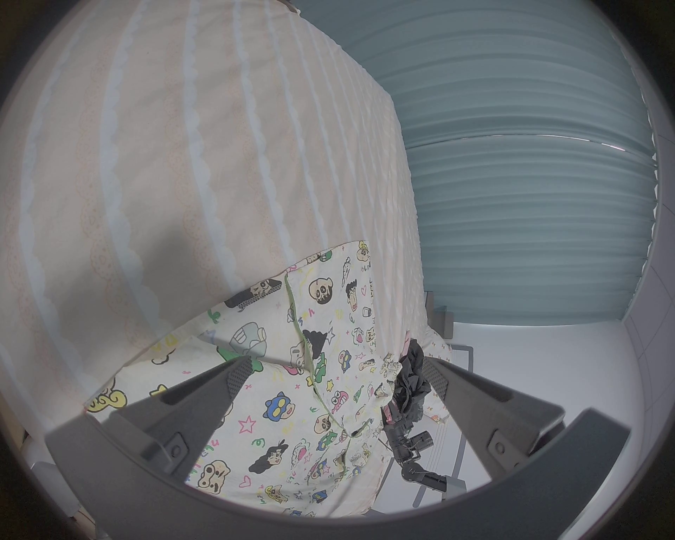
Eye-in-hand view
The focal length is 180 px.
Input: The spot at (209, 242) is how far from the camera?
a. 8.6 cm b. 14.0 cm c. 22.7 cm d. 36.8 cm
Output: b. 14.0 cm
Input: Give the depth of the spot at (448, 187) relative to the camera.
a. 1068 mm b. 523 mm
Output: a. 1068 mm
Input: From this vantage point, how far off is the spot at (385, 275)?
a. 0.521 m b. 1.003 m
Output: a. 0.521 m
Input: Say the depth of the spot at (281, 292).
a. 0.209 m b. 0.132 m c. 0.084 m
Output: a. 0.209 m
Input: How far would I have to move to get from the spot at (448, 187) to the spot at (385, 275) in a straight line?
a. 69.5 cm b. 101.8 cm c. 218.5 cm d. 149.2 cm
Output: b. 101.8 cm
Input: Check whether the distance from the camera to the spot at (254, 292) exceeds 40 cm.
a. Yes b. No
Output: b. No
